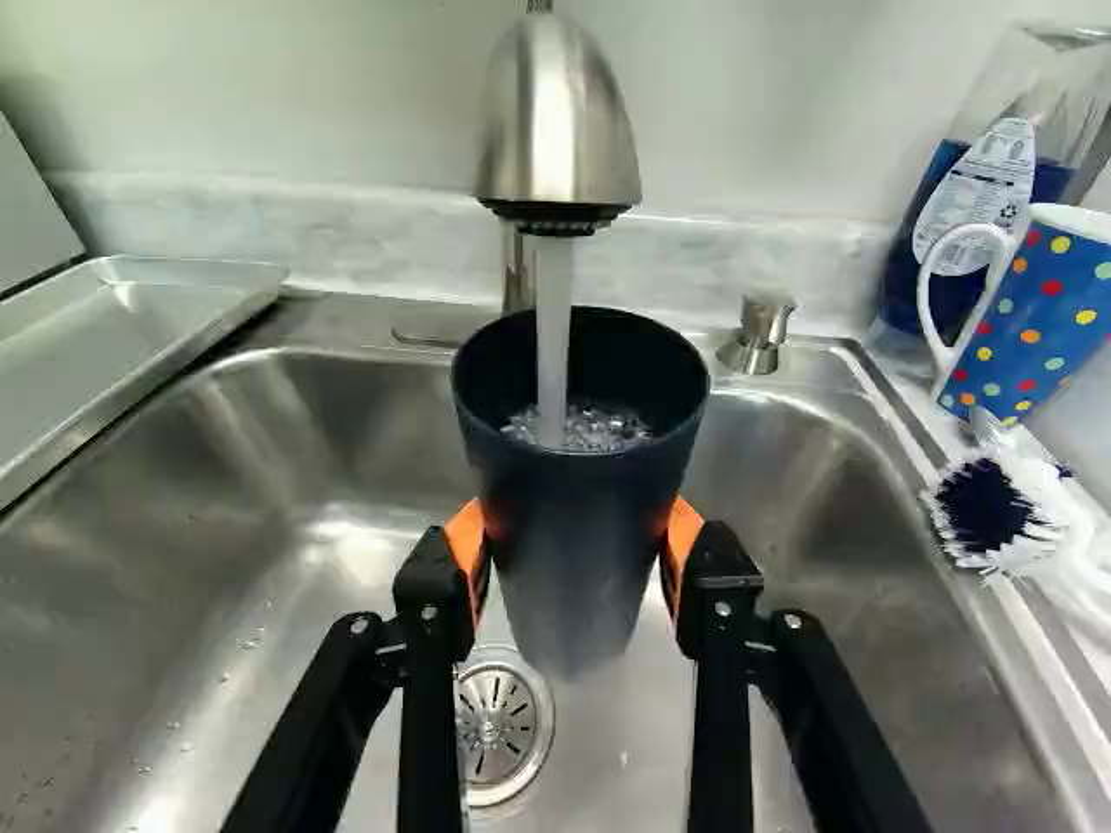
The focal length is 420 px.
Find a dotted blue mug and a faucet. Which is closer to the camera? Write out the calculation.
Dotted blue mug: pixel (1038, 320), depth ≈ 26.8 cm
Faucet: pixel (750, 351), depth ≈ 35.8 cm
Comparison: 26.8 < 35.8
Closer: dotted blue mug
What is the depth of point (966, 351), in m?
0.310
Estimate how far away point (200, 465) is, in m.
0.334
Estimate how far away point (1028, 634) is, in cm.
19.5
